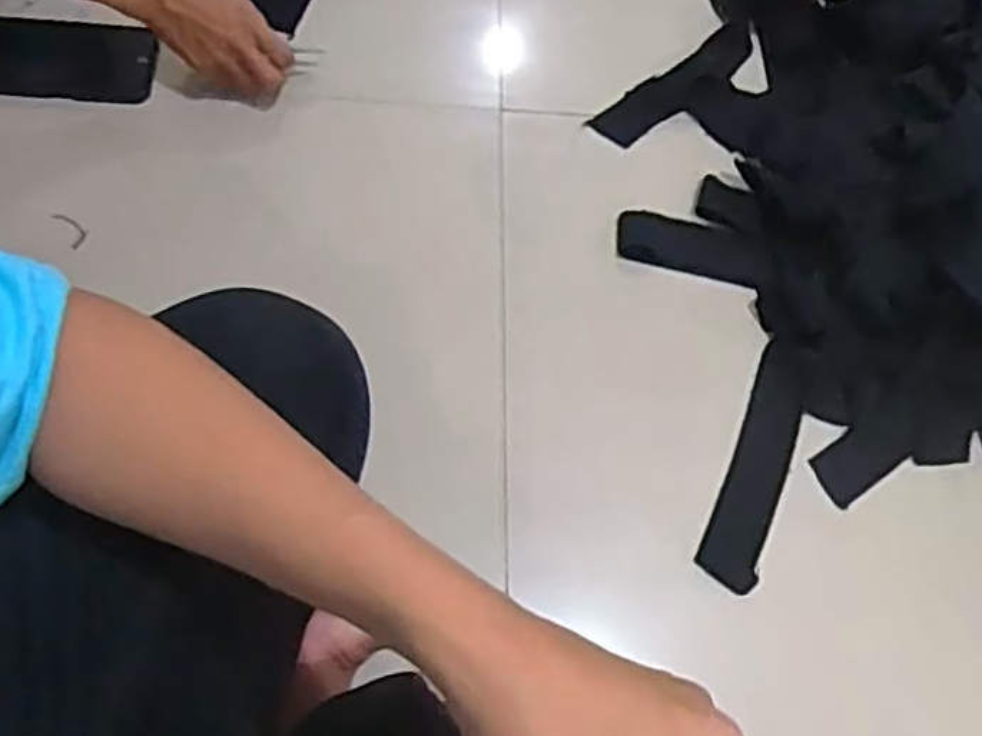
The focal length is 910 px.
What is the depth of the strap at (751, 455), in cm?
73.7
